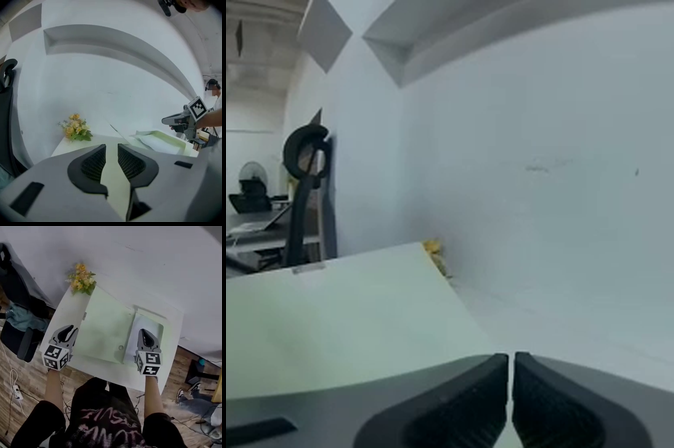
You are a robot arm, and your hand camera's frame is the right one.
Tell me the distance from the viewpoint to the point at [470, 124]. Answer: The camera is 559 mm from the point at [470, 124].
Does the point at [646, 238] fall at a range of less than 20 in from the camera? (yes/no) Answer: Yes
